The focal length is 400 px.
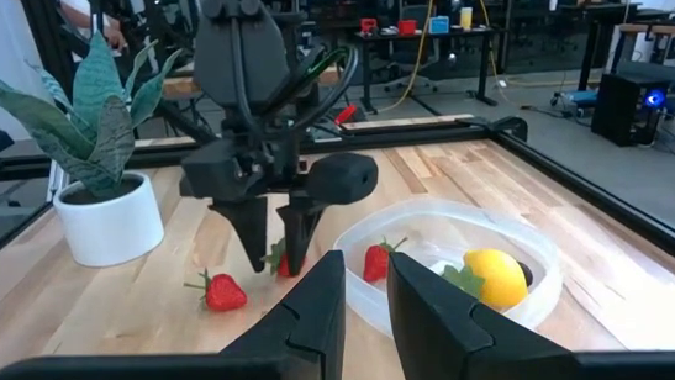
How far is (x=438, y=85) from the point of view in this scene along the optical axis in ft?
14.934

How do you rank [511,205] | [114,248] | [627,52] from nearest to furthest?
[114,248]
[511,205]
[627,52]

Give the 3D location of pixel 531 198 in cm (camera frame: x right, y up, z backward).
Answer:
(25.3, -1.1, -52.2)

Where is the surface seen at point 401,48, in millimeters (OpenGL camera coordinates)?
(664, 1460, -4183)

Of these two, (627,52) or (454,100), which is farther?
(454,100)

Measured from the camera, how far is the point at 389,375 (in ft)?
0.928

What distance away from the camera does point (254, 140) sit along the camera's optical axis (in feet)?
0.979

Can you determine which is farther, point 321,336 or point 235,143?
point 235,143

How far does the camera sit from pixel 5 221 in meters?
2.343

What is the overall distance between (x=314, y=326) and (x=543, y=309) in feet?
0.892

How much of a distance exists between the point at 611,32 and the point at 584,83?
1.494ft

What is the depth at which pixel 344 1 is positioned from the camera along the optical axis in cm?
392.9

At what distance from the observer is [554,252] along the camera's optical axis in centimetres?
33.7

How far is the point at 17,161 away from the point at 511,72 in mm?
4632

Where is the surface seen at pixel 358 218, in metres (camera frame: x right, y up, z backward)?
(0.026, -0.036, -0.498)

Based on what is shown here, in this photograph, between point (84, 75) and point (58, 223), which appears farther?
point (58, 223)

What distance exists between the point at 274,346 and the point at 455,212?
37.2cm

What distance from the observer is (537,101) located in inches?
158.76

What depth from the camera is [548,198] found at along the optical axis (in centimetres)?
51.9

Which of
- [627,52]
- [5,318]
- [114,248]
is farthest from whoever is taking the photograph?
[627,52]

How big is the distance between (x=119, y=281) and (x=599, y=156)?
319.3 cm

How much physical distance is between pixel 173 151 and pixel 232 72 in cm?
52.6

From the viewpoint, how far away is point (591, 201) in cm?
49.7
